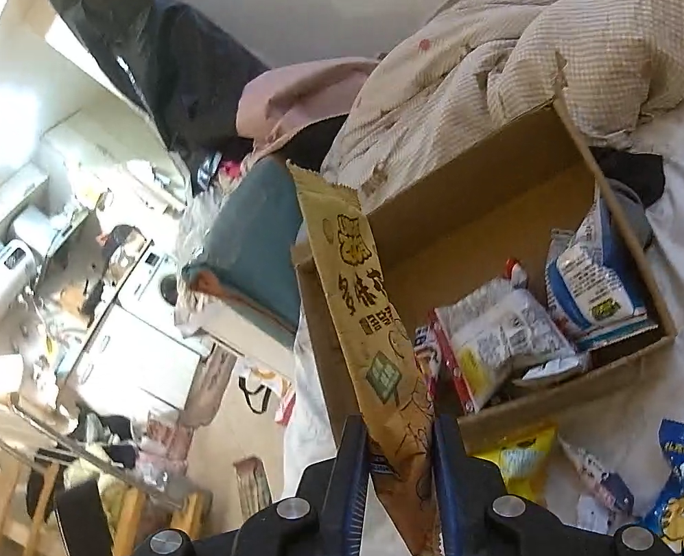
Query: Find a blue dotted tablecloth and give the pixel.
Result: I can't spot any blue dotted tablecloth.
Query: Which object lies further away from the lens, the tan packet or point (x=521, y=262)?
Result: Point (x=521, y=262)
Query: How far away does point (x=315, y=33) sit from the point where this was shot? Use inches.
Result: 60.6 inches
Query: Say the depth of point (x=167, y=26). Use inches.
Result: 41.2 inches
